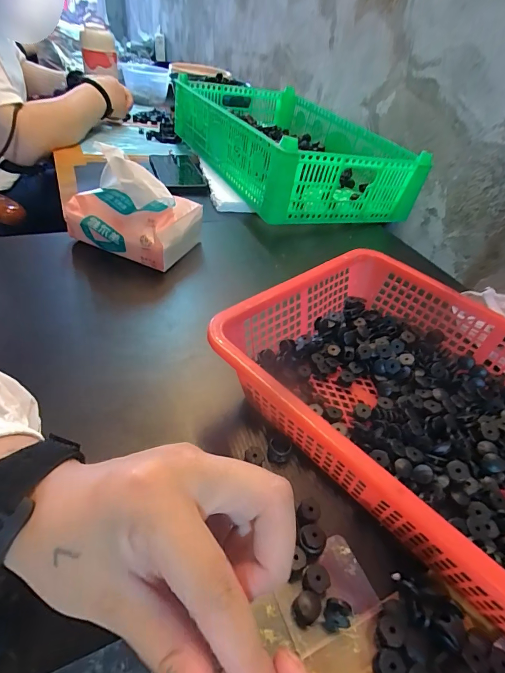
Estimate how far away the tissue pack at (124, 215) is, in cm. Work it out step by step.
Edges: (76, 193), (186, 254)
Physical size ≈ 15.1 cm
Size in the image = √((186 - 76)² + (254 - 193)²) = 126 px
Focal length ≈ 360 px
Depth = focal length · physical size / size in the image = 360 · 15.1 / 126 = 43.1 cm
